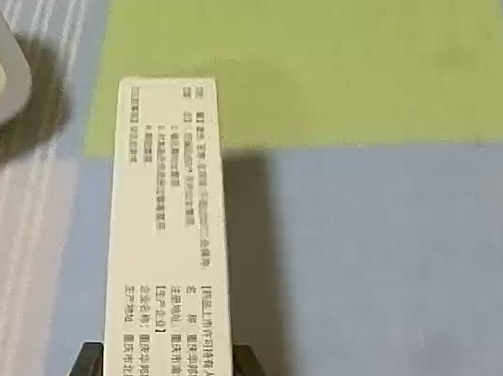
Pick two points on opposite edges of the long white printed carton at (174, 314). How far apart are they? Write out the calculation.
Actual size ~ 2.3 cm
Endpoints: (104, 314), (229, 314)
Apparent size = 229 - 104 = 125 px
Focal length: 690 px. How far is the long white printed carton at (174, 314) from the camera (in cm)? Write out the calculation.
Distance = focal length * actual size / apparent size = 690 * 2.3 / 125 = 12.7 cm
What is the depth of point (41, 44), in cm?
25.7
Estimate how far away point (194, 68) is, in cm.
23.5
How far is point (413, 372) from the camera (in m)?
0.17
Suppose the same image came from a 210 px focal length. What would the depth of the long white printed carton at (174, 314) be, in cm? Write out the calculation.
Distance = focal length * actual size / apparent size = 210 * 2.3 / 125 = 3.9 cm
